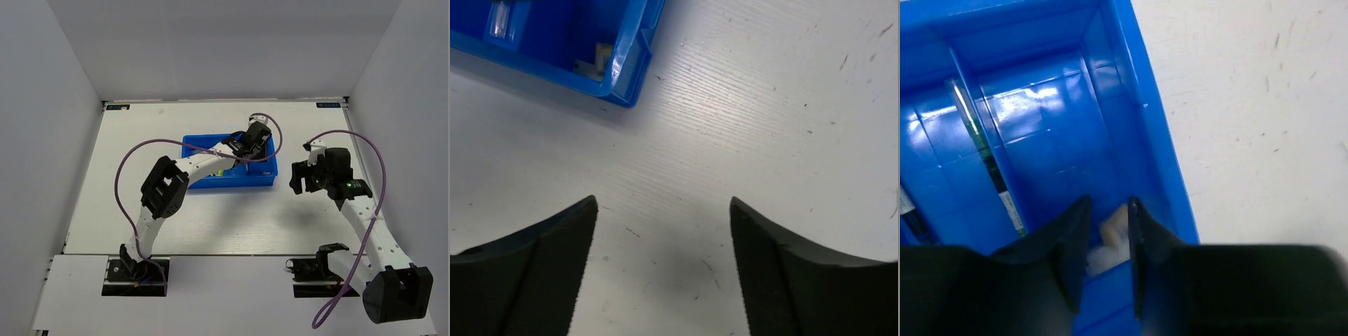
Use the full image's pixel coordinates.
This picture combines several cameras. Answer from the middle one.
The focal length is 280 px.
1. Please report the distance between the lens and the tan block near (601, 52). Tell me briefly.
From where the picture was taken, the tan block near (601, 52) is about 24.8 centimetres away.
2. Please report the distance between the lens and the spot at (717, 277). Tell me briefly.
From where the picture was taken, the spot at (717, 277) is about 27.3 centimetres away.
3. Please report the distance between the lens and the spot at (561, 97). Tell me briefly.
From where the picture was taken, the spot at (561, 97) is about 27.4 centimetres away.
